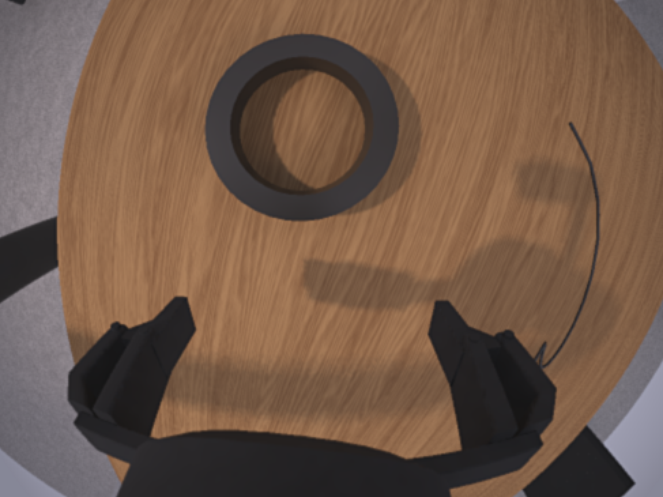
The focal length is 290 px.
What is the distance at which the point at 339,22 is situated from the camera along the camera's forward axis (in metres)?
0.14

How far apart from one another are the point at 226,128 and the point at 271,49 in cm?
4.9

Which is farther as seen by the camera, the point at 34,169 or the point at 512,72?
the point at 34,169

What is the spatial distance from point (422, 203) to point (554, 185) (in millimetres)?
128

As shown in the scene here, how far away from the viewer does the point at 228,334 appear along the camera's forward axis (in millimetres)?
199

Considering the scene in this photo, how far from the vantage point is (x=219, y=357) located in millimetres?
205

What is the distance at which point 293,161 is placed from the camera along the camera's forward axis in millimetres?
167

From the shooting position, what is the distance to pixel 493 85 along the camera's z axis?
0.16m

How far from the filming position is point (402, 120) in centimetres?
16.4

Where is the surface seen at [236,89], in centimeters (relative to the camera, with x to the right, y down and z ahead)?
(-5.0, -8.3, 13.0)

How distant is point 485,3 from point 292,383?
13.34 inches

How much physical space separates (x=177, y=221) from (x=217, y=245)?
1.26 inches

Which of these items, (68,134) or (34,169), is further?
(34,169)

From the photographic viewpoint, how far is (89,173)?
0.15 metres

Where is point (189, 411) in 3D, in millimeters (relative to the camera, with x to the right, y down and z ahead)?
(-137, 157, 223)

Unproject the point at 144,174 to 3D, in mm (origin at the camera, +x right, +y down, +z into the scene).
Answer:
(-124, -49, 160)

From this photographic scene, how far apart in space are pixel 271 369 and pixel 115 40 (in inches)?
11.06

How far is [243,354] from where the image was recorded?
0.21 m

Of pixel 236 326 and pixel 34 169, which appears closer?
pixel 236 326

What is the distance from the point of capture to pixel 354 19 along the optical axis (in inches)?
5.57

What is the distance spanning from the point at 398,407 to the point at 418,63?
28.3 centimetres
